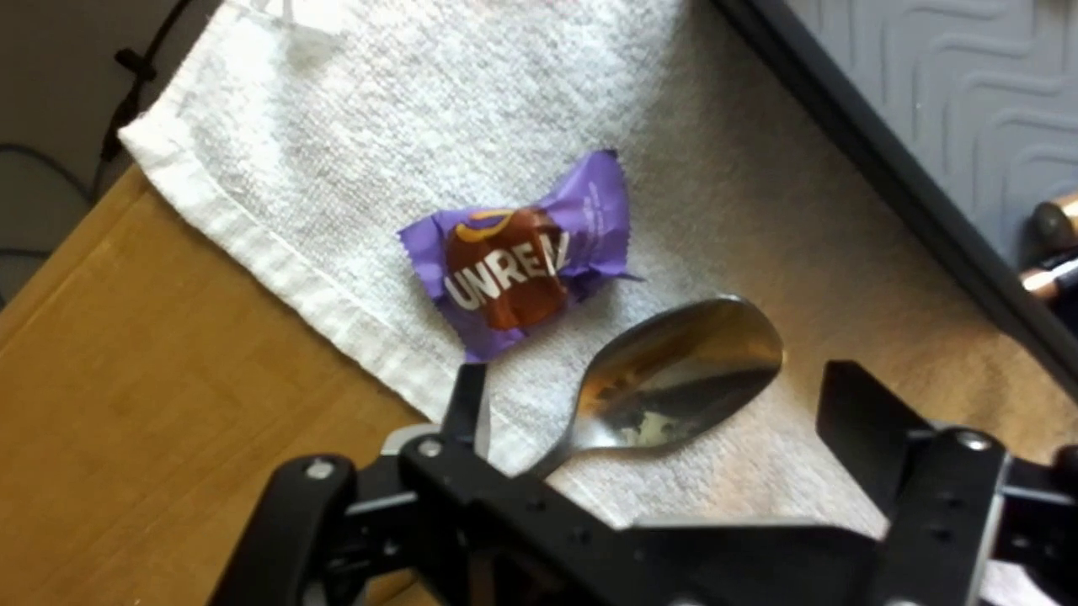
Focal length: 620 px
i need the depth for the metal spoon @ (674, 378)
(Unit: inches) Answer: 6.7
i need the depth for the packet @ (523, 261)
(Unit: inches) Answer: 6.4
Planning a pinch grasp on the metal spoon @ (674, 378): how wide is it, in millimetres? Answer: 37
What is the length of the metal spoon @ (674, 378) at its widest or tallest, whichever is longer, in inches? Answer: 3.0
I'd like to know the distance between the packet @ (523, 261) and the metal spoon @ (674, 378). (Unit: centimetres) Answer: 5.3
